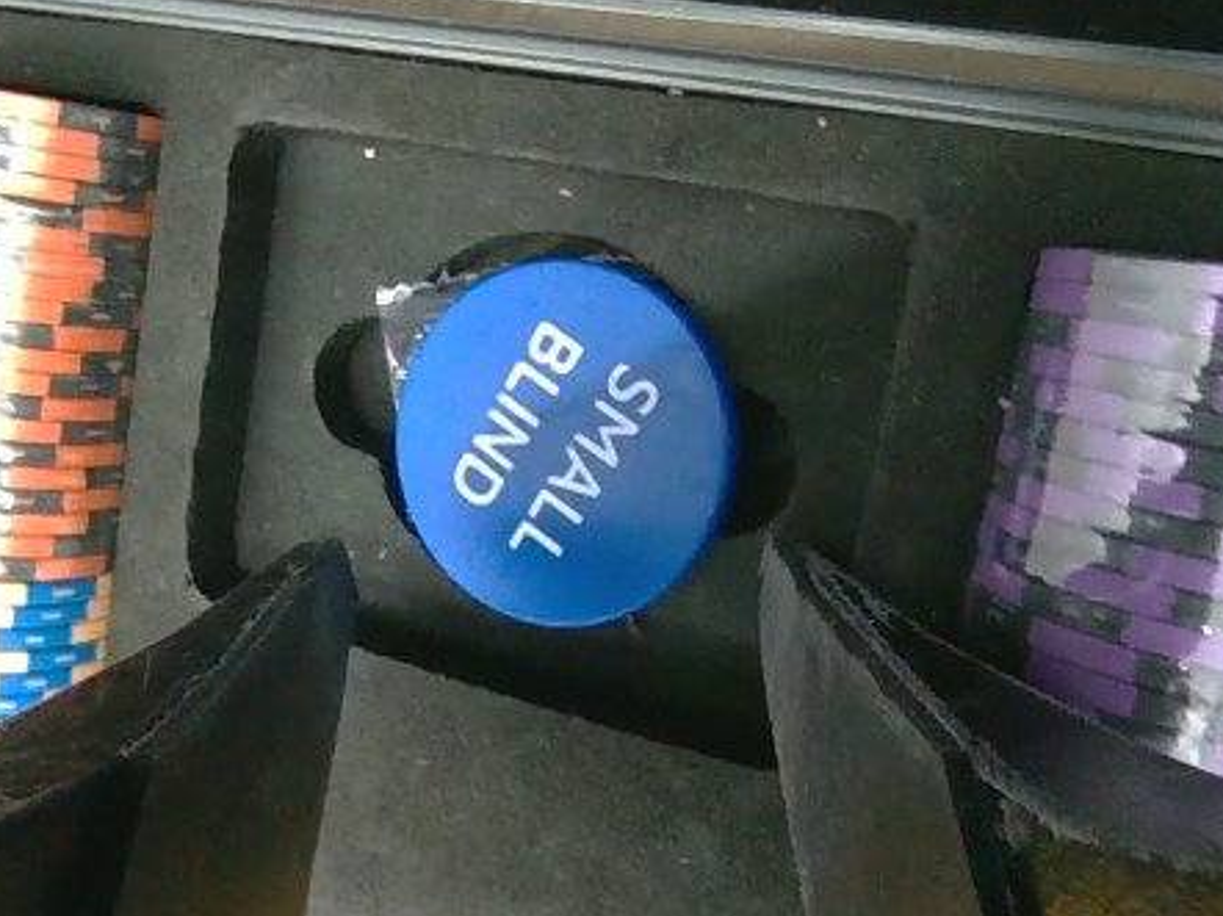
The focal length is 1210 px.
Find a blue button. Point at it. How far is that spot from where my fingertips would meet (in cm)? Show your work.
Where the fingertips would meet: pixel (543, 636), depth ~ 14.8 cm
Blue button: pixel (565, 399), depth ~ 15.3 cm
Ahead = object depth - fingertip depth = 15.3 - 14.8 = 0.5 cm
Right of the fingertips ~ 0.3 cm
Down from the fingertips ~ -2.9 cm
Straight-line distance = sqrt(ahead**2 + right**2 + down**2) = sqrt(0.5**2 + 0.3**2 + (-2.9)**2) = 3.0 cm
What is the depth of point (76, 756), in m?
0.08
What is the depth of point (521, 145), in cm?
14.7
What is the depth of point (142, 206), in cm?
16.6
